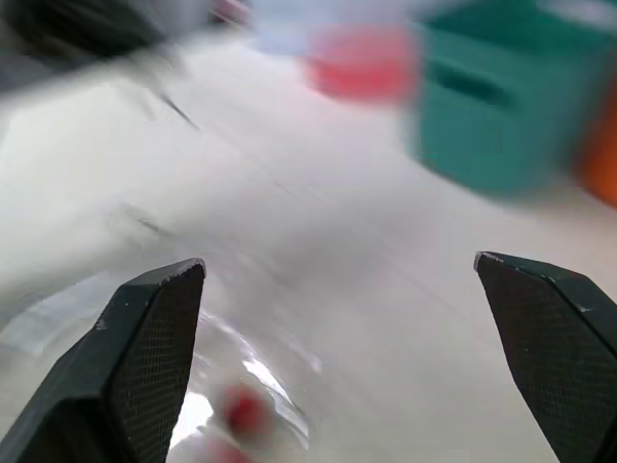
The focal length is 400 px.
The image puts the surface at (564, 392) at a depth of 6.9cm.
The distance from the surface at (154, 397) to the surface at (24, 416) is 1.9cm.
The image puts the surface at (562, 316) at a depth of 6.8cm.
